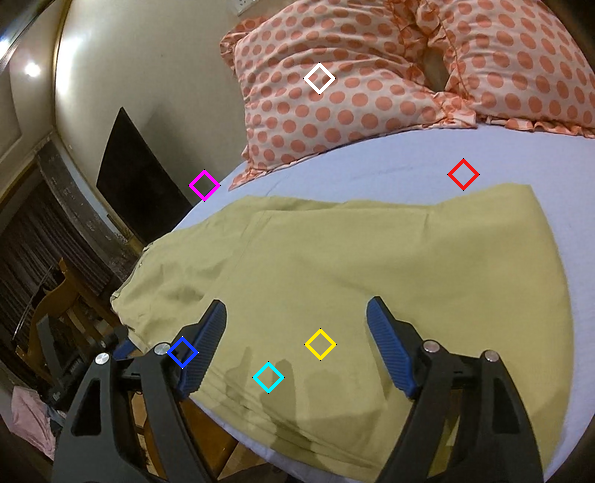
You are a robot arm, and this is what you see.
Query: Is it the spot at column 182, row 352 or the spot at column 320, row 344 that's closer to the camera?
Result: The spot at column 182, row 352
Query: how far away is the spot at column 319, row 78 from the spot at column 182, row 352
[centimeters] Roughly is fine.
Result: Around 45 centimeters
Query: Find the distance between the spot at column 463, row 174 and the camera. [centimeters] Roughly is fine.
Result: Around 19 centimeters
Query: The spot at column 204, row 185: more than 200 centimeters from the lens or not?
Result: No
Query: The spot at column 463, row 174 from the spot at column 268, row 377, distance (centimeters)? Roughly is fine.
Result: Around 26 centimeters
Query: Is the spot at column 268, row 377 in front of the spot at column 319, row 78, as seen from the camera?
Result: Yes
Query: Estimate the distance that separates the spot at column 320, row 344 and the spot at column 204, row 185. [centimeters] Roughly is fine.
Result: Around 100 centimeters
